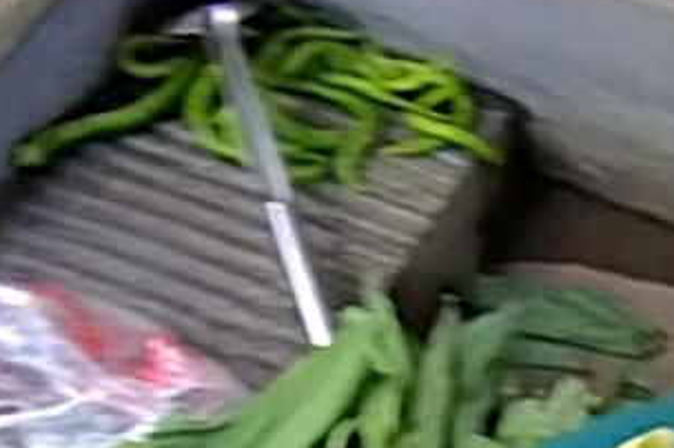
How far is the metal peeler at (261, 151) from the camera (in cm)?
79.6
